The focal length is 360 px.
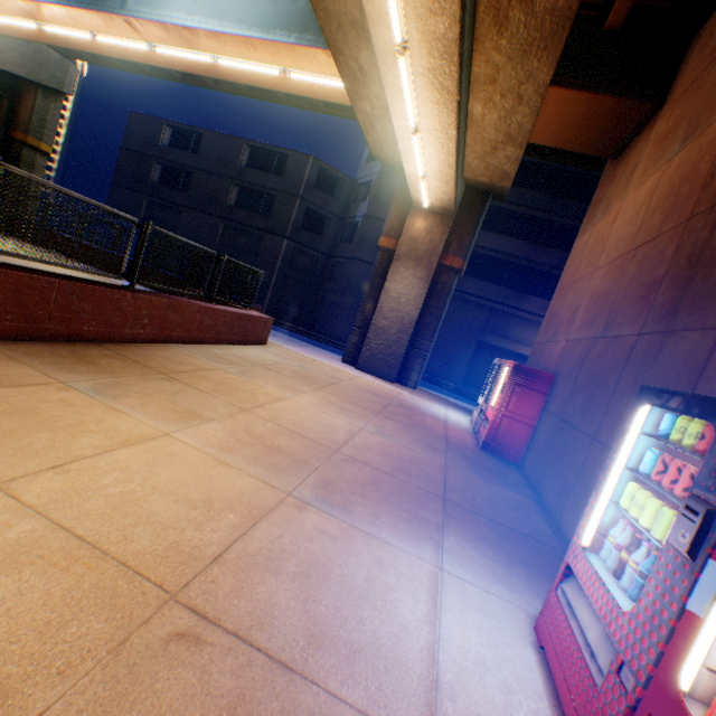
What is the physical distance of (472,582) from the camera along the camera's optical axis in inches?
121

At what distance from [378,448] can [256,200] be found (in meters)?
26.8

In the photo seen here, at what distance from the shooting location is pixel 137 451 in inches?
129

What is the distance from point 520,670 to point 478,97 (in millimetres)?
8954

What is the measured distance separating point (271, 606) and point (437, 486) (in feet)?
10.5

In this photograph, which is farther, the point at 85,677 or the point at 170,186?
the point at 170,186

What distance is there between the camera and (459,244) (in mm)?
12539

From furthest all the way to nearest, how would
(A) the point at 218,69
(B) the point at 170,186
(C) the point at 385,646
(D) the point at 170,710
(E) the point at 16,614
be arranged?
(B) the point at 170,186 → (A) the point at 218,69 → (C) the point at 385,646 → (E) the point at 16,614 → (D) the point at 170,710

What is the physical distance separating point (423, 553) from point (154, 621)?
2.20 meters

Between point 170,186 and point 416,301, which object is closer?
point 416,301

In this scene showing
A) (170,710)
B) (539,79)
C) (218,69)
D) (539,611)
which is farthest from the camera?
(218,69)

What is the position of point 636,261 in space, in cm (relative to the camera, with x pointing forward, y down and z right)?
(555, -150, 431)

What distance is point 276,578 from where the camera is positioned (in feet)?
7.82

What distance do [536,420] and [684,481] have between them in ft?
19.1

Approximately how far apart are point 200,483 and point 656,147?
9.07 m

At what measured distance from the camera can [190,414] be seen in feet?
14.6

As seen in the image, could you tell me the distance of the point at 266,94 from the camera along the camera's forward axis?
48.9ft

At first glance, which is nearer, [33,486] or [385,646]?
[385,646]

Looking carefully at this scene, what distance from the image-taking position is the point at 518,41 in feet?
18.9

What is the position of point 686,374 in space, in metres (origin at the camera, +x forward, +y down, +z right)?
(3.46, 0.16, 3.18)

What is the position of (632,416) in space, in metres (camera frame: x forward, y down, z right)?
(2.50, 0.41, 1.92)

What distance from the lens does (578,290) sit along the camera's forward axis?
26.1 ft

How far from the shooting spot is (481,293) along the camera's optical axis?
22.8 m
